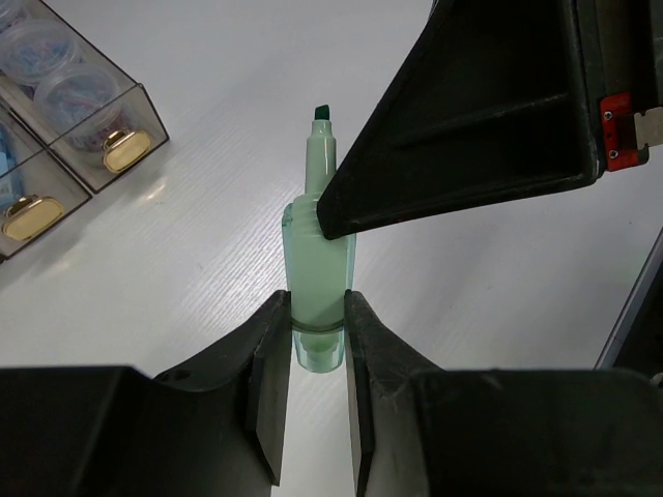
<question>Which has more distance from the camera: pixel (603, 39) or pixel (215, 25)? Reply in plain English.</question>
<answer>I'd go with pixel (215, 25).</answer>
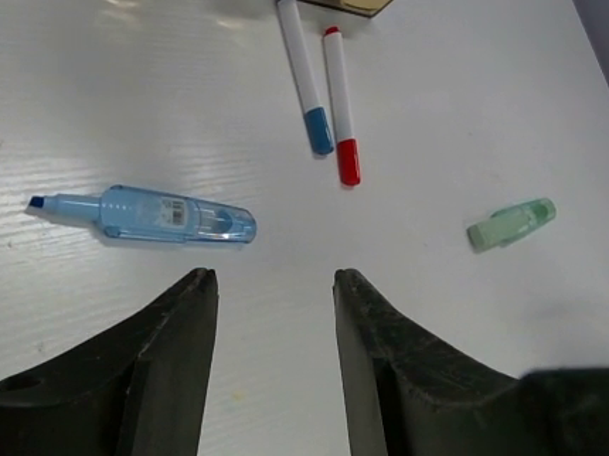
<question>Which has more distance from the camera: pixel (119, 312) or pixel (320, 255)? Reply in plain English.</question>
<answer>I'd go with pixel (320, 255).</answer>
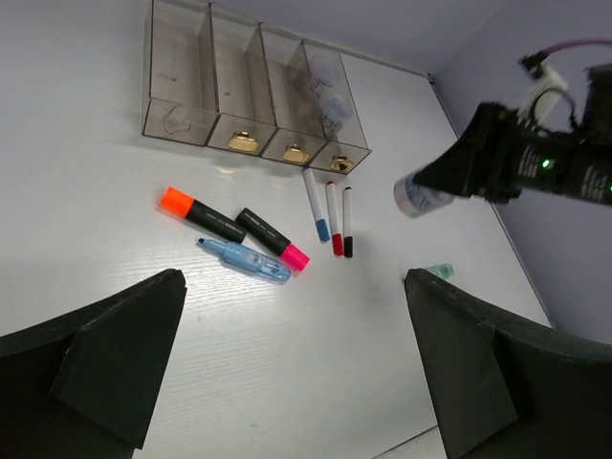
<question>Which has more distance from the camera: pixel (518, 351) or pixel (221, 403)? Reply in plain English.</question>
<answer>I'd go with pixel (221, 403).</answer>
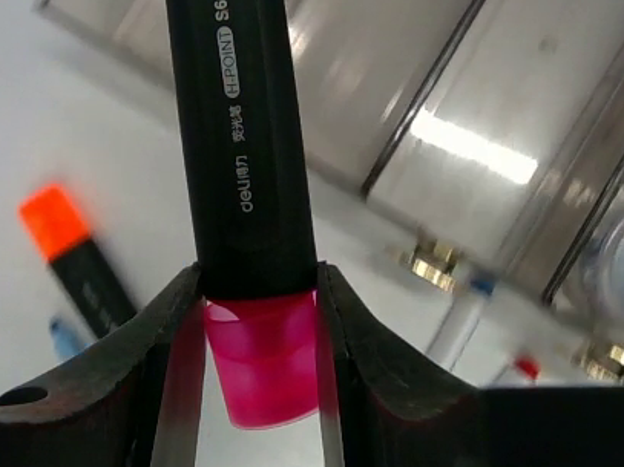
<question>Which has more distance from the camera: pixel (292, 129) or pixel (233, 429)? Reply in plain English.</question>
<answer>I'd go with pixel (233, 429).</answer>
